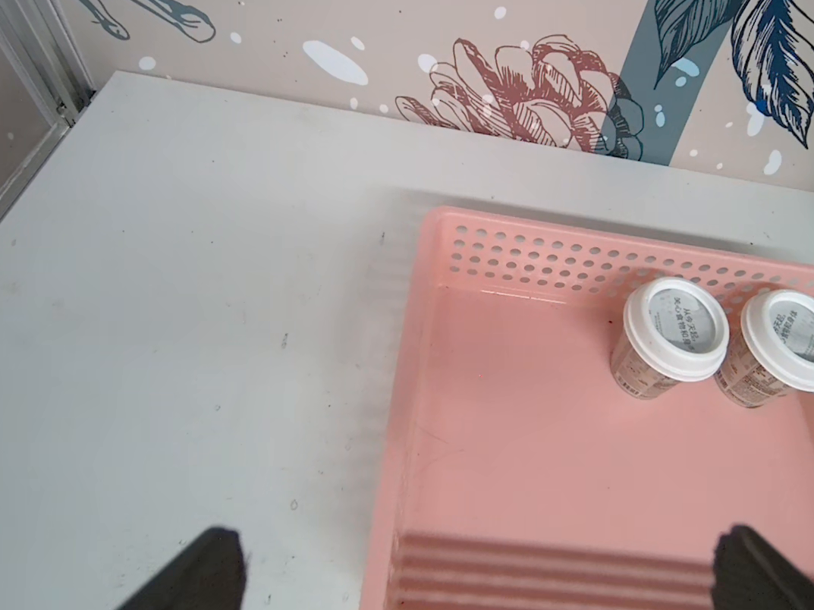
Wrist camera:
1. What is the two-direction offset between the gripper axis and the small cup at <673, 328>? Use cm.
Right 13.7 cm, down 11.8 cm
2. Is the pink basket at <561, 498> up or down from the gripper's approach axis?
Down
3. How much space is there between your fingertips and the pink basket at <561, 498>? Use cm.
Roughly 28.3 cm
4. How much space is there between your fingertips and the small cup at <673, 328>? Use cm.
Roughly 29.9 cm
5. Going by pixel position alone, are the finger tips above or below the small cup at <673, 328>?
Below
